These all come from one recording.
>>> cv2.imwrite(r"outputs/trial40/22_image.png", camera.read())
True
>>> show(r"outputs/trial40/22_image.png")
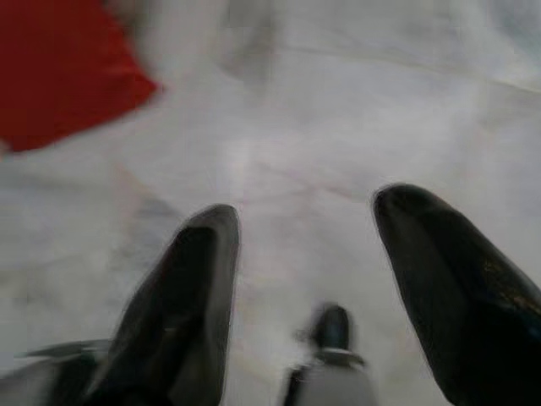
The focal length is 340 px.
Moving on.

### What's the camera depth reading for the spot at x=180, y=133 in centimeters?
74.3 centimetres

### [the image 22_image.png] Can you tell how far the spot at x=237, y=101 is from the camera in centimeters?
72.7 centimetres

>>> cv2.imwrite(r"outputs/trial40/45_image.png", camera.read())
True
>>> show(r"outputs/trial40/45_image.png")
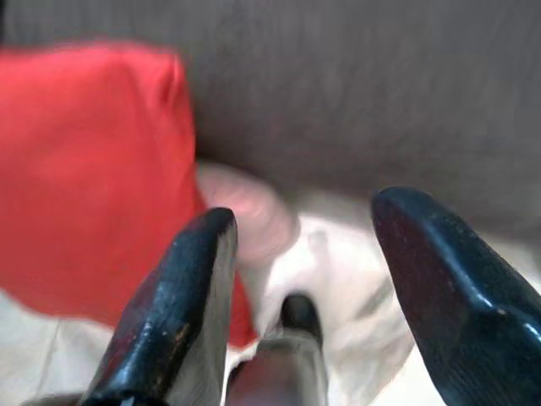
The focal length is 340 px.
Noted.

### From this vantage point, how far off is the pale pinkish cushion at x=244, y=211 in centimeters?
38.6 centimetres

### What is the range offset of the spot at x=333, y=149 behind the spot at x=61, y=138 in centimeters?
5.1 centimetres

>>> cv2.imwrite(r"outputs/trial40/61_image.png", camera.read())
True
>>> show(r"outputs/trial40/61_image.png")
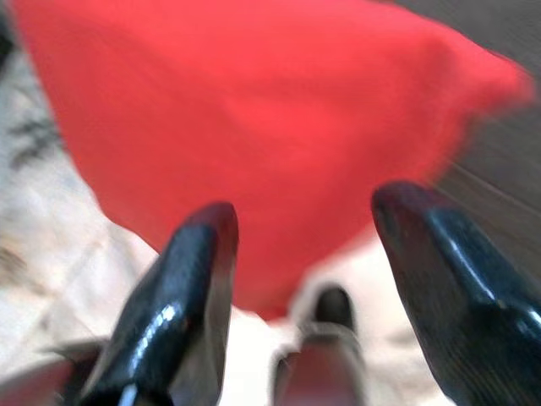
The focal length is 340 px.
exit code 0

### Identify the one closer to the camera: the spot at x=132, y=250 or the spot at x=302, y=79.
The spot at x=302, y=79

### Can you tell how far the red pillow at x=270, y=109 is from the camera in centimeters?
21.0 centimetres

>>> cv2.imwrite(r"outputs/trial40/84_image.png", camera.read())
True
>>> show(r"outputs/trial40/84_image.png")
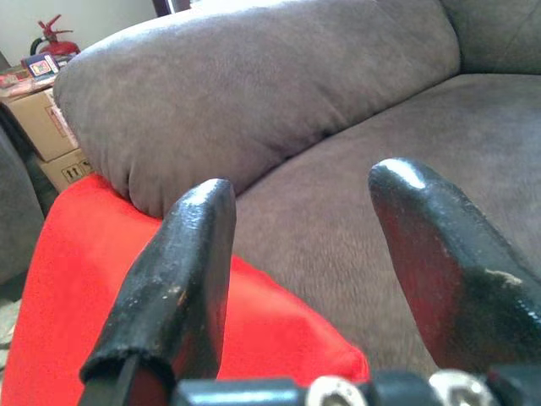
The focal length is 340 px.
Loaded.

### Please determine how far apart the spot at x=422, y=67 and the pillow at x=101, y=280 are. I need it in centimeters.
49.6 centimetres

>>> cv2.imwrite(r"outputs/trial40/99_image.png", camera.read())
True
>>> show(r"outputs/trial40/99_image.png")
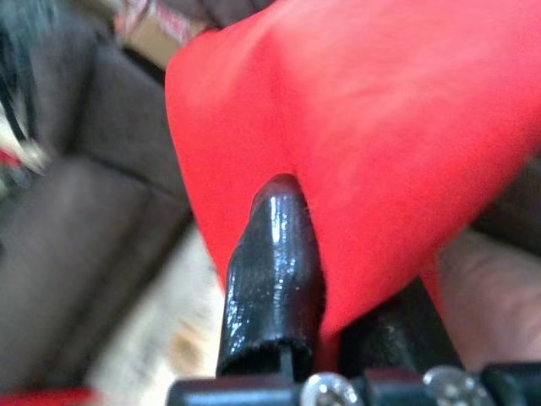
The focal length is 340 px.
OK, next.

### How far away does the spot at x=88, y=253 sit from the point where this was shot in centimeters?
89.0 centimetres

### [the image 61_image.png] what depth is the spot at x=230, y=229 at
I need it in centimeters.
8.5 centimetres

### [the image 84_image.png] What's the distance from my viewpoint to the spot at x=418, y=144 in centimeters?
35.4 centimetres

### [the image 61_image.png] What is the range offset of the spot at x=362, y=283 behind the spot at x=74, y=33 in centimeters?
36.2 centimetres

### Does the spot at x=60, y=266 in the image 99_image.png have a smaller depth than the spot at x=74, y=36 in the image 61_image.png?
No

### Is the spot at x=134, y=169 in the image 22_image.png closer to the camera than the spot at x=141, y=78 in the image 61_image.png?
No

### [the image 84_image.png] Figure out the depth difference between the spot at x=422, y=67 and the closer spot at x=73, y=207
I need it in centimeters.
14.0 centimetres

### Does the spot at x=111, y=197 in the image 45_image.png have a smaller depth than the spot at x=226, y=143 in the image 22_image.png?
Yes

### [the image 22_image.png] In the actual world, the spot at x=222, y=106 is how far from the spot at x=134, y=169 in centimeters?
23.8 centimetres

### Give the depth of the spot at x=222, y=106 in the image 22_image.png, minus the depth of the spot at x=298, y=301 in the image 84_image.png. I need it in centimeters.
53.9 centimetres

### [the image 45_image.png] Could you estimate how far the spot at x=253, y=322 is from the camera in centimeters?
65.5 centimetres

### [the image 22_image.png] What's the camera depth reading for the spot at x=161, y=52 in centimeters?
77.4 centimetres

